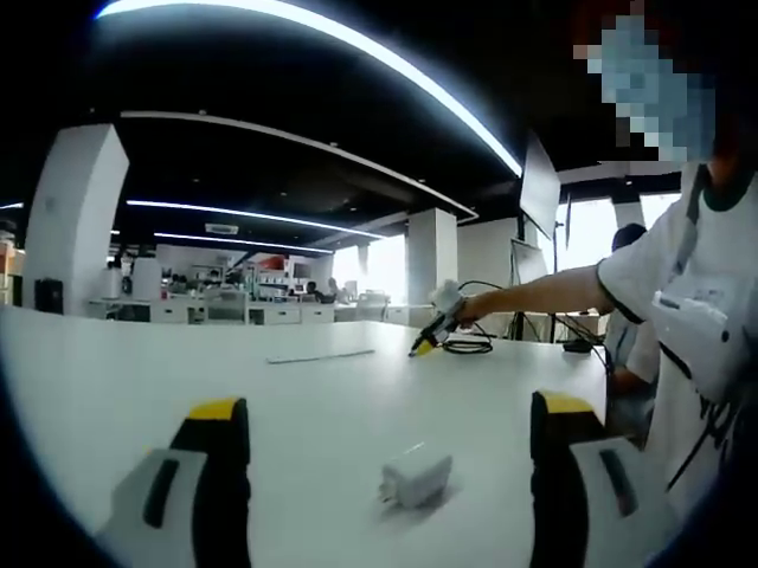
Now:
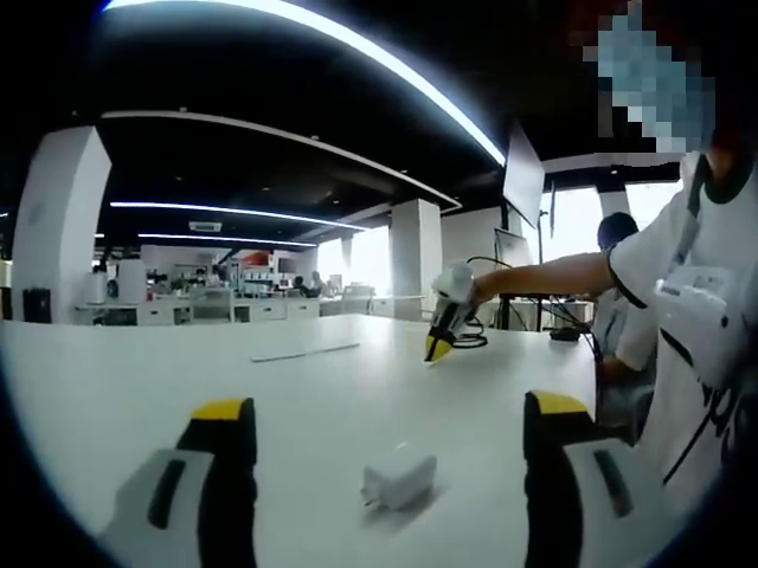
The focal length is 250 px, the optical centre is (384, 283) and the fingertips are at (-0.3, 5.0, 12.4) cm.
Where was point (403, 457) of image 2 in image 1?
[419, 456]
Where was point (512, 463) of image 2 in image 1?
[521, 465]
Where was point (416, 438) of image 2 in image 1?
[430, 440]
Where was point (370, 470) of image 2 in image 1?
[389, 468]
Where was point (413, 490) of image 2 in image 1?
[428, 489]
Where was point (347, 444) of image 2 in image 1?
[363, 444]
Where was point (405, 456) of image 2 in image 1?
[421, 455]
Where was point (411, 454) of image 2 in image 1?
[427, 454]
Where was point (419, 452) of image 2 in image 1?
[435, 452]
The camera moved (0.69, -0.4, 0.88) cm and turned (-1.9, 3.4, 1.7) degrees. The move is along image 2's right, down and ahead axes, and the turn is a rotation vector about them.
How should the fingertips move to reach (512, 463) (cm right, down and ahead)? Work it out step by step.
Match in image 1: (521, 465)
Lens distortion: too large to triangulate
Estimated depth: about 16.2 cm
Right of the camera: about 11.8 cm
Down from the camera: about 16.6 cm
Offset = (right, down, depth) - fingertips = (11.8, 16.6, 16.2) - (-0.3, 5.0, 12.4) = (12.1, 11.6, 3.8) cm
If I closed now, would that point be between the fingertips? no
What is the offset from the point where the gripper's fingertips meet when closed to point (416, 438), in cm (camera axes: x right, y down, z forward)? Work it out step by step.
Match in image 1: (430, 440)
Lens distortion: too large to triangulate
Estimated depth: about 23.1 cm
Right of the camera: about 3.4 cm
Down from the camera: about 16.8 cm
Offset = (right, down, depth) - fingertips = (3.4, 16.8, 23.1) - (-0.3, 5.0, 12.4) = (3.7, 11.8, 10.7) cm
If I closed now, would that point be between the fingertips? no
